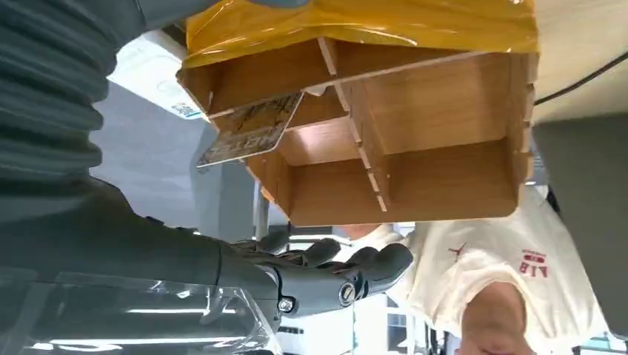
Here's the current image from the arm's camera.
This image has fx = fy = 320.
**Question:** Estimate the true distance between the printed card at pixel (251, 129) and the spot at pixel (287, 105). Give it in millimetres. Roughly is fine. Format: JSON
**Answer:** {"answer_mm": 25}

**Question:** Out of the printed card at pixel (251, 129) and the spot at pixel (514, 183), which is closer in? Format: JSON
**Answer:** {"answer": "printed card at pixel (251, 129)"}

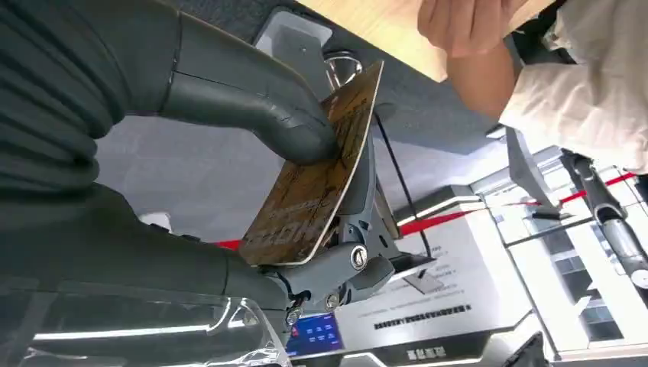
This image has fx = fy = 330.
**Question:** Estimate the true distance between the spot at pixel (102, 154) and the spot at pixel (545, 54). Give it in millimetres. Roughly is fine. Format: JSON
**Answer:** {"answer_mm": 2016}

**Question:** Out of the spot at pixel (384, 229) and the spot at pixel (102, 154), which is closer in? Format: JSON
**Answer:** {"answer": "spot at pixel (384, 229)"}

